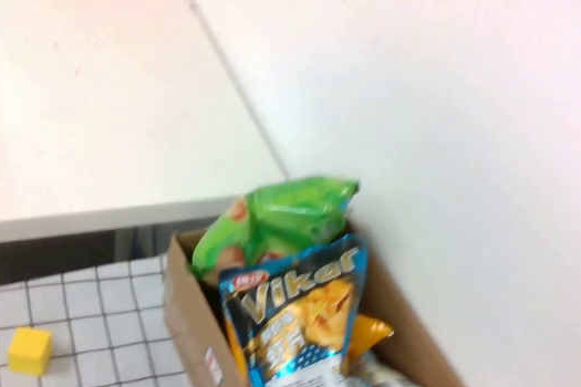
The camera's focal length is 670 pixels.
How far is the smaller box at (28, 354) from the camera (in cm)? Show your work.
Actual size ≈ 4.8 cm
Edges: (25, 373), (34, 328)
Apparent size = √((34 - 25)² + (373 - 328)²) = 46 px
Depth = focal length × actual size / apparent size = 670 × 4.8 / 46 = 69.9 cm
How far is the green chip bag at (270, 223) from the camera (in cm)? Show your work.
Actual size ≈ 16.7 cm
Edges: (194, 252), (355, 191)
Apparent size = √((355 - 194)² + (252 - 191)²) = 172 px
Depth = focal length × actual size / apparent size = 670 × 16.7 / 172 = 65.1 cm
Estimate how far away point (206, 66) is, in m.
1.034
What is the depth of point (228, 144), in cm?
93.4
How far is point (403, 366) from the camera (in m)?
0.722
